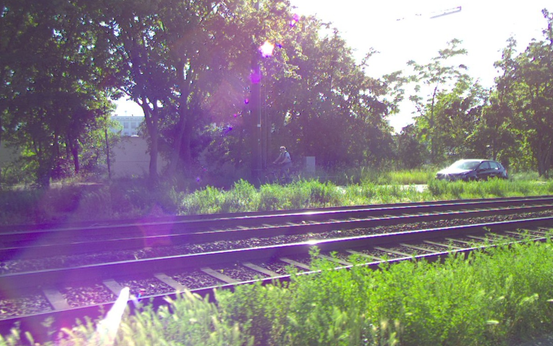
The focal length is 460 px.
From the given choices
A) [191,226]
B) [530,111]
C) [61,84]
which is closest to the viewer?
[191,226]

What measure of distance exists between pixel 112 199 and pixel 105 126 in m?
19.1

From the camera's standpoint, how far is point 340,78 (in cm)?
3463

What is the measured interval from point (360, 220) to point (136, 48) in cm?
1084

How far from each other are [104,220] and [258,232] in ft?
9.62

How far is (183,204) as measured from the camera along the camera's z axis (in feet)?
35.2

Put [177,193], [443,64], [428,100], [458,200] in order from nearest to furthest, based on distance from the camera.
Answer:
[177,193] → [458,200] → [443,64] → [428,100]

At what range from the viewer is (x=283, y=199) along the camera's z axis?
12.3 m

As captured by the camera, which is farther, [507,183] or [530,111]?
[530,111]

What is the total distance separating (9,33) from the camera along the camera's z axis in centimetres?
1571

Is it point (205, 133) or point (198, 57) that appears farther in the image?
point (205, 133)

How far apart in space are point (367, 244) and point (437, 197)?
29.1 feet

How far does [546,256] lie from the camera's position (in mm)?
4121

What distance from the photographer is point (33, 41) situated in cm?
1411

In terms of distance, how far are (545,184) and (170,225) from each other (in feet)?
60.4

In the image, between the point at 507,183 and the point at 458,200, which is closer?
the point at 458,200

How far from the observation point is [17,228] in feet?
24.6

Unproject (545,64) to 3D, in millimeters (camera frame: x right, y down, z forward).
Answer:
(18120, -7169, 33896)

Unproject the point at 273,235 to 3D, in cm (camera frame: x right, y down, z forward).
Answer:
(-8, 101, 776)

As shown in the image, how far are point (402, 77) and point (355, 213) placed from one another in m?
43.8

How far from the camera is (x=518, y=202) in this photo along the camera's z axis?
14516 mm

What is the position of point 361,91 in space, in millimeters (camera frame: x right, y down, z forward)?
(6538, -6118, 37004)

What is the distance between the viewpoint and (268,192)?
12.4 metres
